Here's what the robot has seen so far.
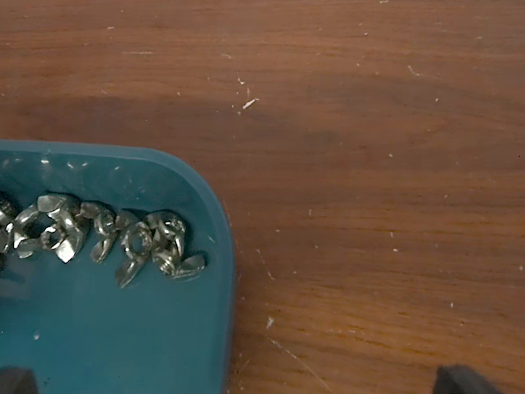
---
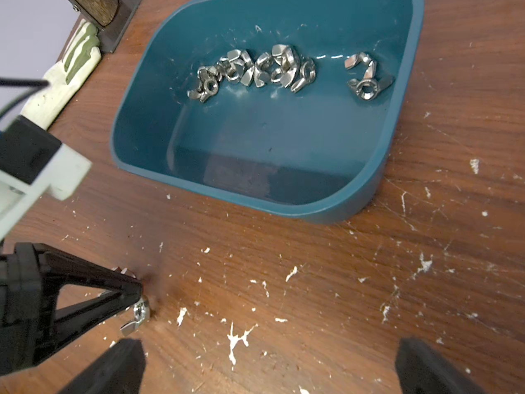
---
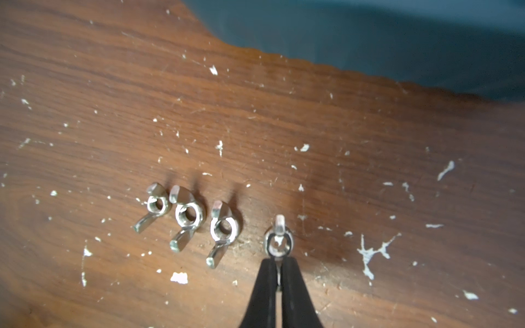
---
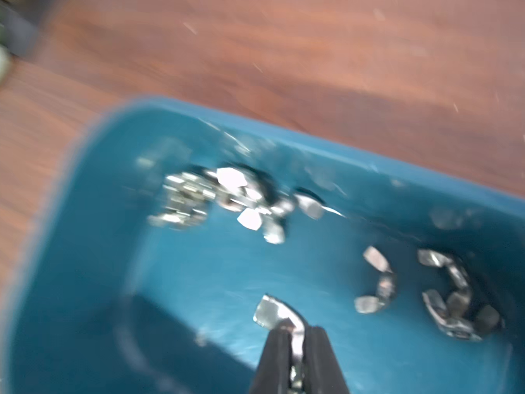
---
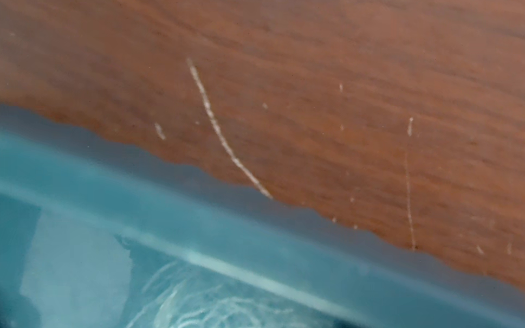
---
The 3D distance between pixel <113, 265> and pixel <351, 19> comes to 3.7 in.
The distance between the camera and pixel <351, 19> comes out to 3.9 in.
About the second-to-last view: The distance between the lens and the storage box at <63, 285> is 6.2 in.
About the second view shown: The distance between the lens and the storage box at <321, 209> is 5.8 in.
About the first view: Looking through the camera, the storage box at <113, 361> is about 9.1 in away.
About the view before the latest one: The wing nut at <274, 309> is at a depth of 6.3 in.
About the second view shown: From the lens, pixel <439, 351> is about 6.3 in away.
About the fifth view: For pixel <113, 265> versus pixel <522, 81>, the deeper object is pixel <113, 265>.
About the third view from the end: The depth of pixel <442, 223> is 4.3 in.
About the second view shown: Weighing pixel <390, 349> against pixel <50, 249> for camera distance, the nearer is pixel <390, 349>.
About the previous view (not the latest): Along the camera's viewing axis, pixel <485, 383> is 4.6 in out.
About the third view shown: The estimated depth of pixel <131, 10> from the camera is 5.7 in.
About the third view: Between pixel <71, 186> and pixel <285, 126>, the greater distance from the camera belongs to pixel <71, 186>.
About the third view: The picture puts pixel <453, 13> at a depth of 2.3 in.
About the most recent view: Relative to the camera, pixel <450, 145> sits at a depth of 3.6 in.
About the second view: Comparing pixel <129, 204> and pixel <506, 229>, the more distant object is pixel <129, 204>.
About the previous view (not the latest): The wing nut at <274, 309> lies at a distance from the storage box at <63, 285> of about 4.8 in.
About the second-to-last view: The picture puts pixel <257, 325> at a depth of 6.4 in.
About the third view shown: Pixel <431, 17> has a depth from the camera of 2.4 in.
